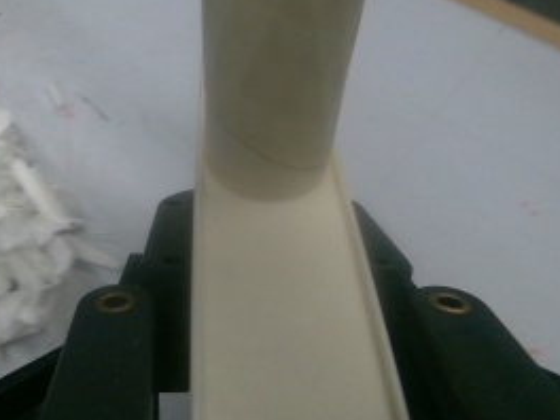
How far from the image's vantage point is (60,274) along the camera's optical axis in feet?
0.52

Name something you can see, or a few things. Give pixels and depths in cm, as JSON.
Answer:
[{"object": "brush block", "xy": [289, 321], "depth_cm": 7.4}]

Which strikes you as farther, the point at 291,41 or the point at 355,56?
the point at 355,56

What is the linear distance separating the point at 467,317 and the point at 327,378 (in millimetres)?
23

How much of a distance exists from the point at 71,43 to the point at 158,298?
217 millimetres

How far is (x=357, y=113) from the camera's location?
0.863ft

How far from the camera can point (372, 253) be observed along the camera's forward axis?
0.09m

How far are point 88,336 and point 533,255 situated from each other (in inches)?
8.63

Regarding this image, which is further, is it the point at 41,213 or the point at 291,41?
the point at 41,213

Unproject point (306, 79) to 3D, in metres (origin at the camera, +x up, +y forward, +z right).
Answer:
(0.023, 0.082, 0.004)

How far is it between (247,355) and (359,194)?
0.534ft

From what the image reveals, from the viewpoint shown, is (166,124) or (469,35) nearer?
(166,124)

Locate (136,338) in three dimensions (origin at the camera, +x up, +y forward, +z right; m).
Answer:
(-0.018, 0.062, -0.020)

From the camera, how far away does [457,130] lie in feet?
0.91

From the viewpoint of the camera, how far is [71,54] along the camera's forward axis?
0.24 metres

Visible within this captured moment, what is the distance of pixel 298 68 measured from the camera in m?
0.08

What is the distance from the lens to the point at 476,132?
0.28 metres

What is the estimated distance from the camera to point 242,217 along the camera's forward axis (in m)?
0.09
